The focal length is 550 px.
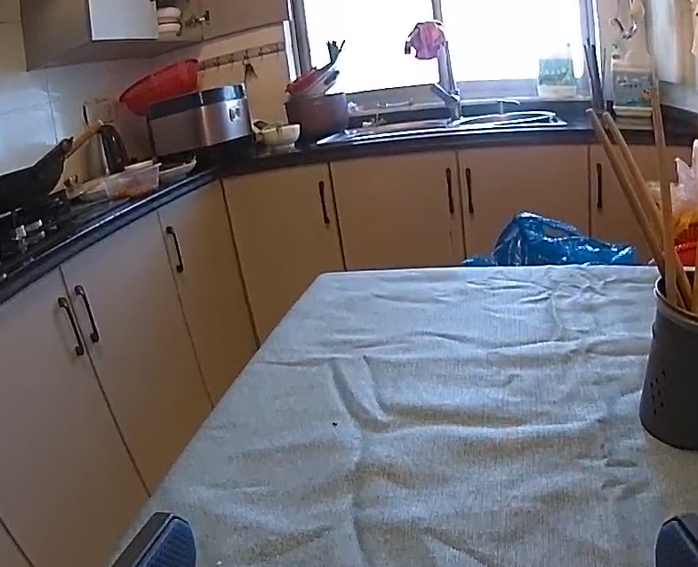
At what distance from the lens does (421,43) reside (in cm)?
171.1

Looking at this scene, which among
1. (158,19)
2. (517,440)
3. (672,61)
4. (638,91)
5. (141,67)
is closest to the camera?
(517,440)

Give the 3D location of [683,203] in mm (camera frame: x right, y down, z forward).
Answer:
(792, -220, 1135)

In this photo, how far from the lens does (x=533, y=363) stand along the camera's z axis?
442mm

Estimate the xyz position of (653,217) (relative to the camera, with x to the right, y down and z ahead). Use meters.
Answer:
(0.192, -0.048, 0.311)

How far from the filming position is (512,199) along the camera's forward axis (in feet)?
4.91

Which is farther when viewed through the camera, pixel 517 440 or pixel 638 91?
pixel 638 91

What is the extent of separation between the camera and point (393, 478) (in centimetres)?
33.6

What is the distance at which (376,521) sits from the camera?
30.2cm

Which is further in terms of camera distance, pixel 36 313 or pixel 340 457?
pixel 36 313

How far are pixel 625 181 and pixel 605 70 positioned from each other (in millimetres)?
1729

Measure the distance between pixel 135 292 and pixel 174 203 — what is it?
0.30 meters

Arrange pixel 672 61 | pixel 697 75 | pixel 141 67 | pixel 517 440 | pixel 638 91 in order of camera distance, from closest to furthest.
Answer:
1. pixel 517 440
2. pixel 697 75
3. pixel 672 61
4. pixel 638 91
5. pixel 141 67

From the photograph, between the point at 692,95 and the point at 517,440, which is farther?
the point at 692,95

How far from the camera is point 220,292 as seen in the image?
1671mm

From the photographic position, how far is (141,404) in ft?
4.08

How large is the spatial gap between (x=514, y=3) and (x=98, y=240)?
1675 millimetres

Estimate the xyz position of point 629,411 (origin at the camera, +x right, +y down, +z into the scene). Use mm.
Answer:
(205, 91, 355)

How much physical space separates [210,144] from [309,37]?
769 mm

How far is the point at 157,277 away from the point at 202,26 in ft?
4.13

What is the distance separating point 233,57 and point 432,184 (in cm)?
110.1

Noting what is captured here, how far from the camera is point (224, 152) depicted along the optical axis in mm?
1711

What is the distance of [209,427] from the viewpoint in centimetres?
42.3
